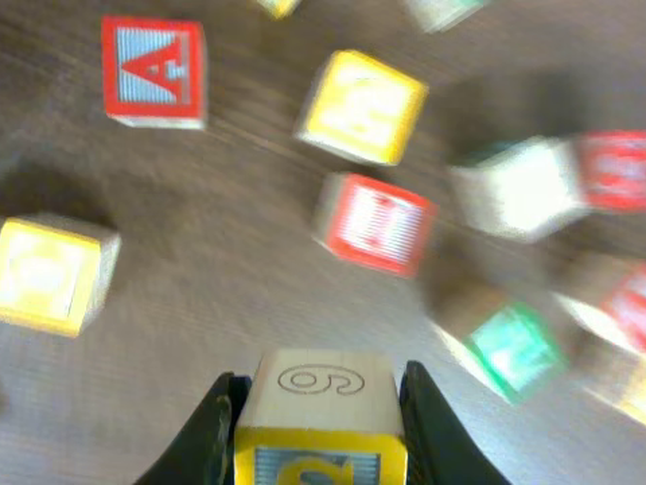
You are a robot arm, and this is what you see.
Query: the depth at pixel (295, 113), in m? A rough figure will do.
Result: It's 0.17 m away.
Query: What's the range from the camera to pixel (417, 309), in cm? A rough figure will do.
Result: I'd estimate 20 cm.
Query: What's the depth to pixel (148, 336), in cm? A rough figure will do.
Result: Approximately 17 cm.
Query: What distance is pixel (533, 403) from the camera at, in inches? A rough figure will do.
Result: Close to 8 in.
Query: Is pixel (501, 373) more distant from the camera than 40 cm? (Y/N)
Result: N
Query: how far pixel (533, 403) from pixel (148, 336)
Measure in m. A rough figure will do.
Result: Straight line: 0.18 m.
